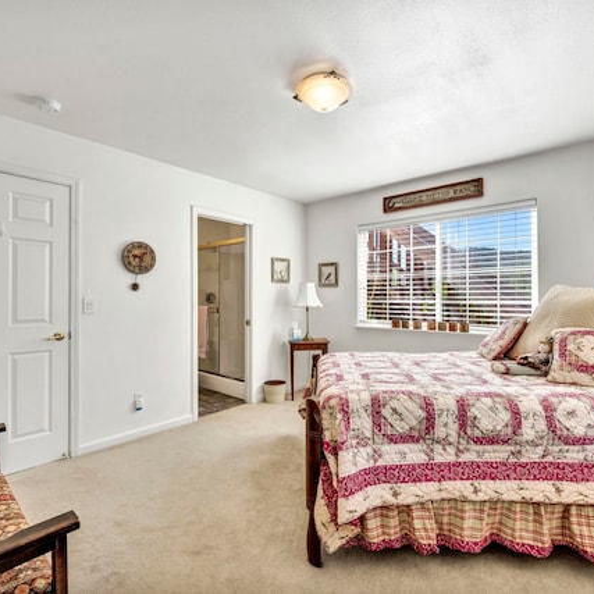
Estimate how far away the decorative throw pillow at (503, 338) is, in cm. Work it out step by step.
Edge pixels: (523, 316), (484, 358)
Actual size ≈ 38.7 cm
Apparent size = √((523 − 484)² + (358 − 316)²) = 57 px
Focal length ≈ 370 px
Depth = focal length × actual size ÷ apparent size = 370 × 38.7 ÷ 57 = 251.2 cm
